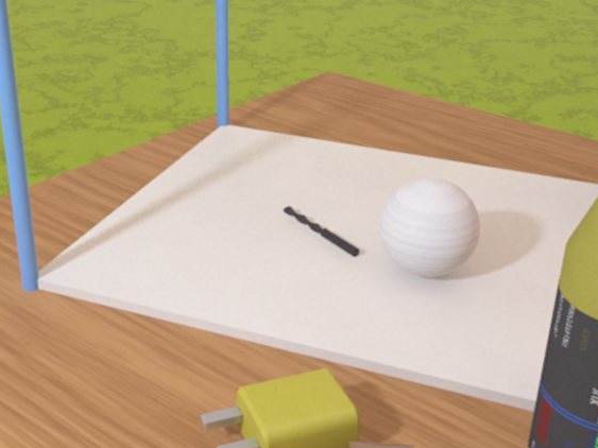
distance from the ball @ (429, 227) to the plug @ (289, 420) is roughly 0.156 m
Judging by eye, the ball @ (429, 227) is 0.489 m from the camera.
Of the spot at pixel (353, 374) and the plug @ (289, 420), nearest the camera position is the plug @ (289, 420).
